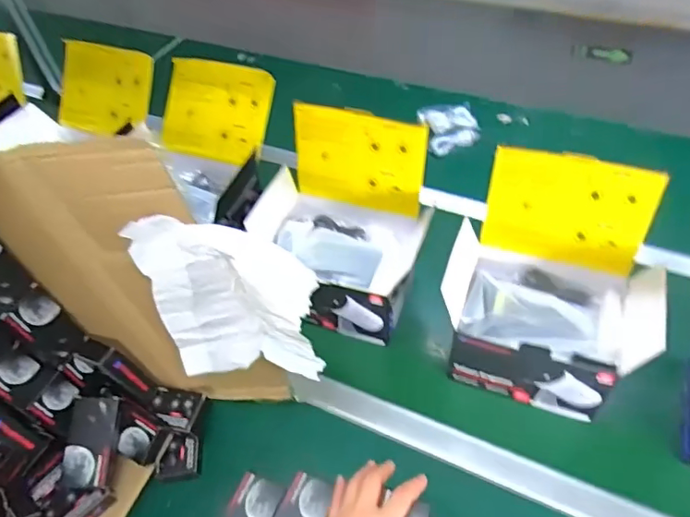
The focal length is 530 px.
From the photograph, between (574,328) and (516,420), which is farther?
(516,420)

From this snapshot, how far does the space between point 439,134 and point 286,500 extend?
2.571 ft

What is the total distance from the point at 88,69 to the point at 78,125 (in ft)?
0.35

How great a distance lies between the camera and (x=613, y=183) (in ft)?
2.13

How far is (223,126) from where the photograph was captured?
35.81 inches

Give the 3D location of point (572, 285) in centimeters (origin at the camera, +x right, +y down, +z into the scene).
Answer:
(32.1, 3.8, 74.5)

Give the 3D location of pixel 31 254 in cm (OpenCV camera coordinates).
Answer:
(-33.5, -0.4, 57.5)

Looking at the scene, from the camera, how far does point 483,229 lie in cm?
73.8

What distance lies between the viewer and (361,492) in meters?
0.50

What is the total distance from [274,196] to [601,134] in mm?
688

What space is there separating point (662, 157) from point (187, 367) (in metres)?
0.99

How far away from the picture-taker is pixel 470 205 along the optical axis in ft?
3.17

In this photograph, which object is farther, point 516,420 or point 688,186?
point 688,186

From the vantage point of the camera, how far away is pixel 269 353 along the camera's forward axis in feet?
1.95

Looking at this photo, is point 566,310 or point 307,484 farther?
point 566,310

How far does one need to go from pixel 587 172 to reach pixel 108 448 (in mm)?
681

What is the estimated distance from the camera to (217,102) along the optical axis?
909mm

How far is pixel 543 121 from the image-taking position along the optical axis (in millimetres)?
1108

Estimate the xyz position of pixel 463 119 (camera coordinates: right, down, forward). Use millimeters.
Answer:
(249, -293, 1115)

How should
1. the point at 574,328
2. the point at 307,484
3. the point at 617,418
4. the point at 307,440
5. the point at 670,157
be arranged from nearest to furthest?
1. the point at 307,484
2. the point at 574,328
3. the point at 617,418
4. the point at 307,440
5. the point at 670,157

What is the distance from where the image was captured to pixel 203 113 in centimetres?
92.0

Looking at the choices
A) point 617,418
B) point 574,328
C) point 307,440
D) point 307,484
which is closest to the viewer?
point 307,484

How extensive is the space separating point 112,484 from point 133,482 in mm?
26
